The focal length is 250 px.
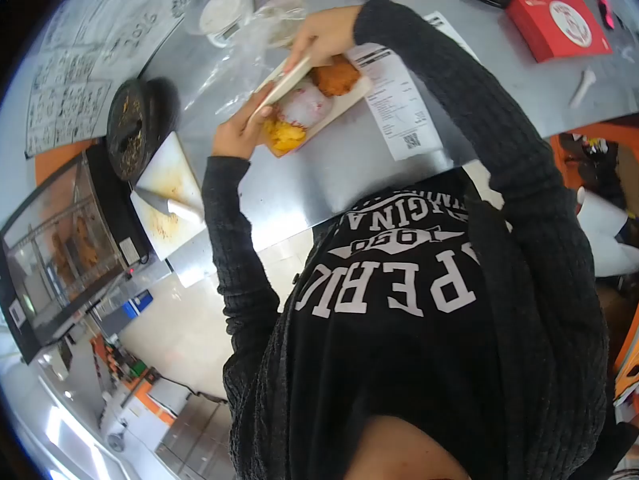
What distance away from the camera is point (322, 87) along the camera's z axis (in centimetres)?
31.8

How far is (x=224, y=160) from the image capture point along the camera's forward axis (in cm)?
26.6

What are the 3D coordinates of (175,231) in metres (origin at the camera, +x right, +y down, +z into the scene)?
(-0.399, -0.025, 0.593)

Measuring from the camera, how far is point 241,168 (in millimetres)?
284

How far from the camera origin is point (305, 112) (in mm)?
325

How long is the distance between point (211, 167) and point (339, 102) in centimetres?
21.4

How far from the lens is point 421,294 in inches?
6.76

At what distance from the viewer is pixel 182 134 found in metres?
0.464

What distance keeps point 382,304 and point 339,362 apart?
0.050 m

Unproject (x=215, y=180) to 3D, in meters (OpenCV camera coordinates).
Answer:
(-0.125, -0.071, 0.268)

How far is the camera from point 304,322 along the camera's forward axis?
19.4cm

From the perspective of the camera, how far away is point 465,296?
0.152m

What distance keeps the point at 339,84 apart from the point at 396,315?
1.025ft

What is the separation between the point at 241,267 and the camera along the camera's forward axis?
308 millimetres

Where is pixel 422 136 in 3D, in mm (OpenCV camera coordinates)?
(149, -158, 321)
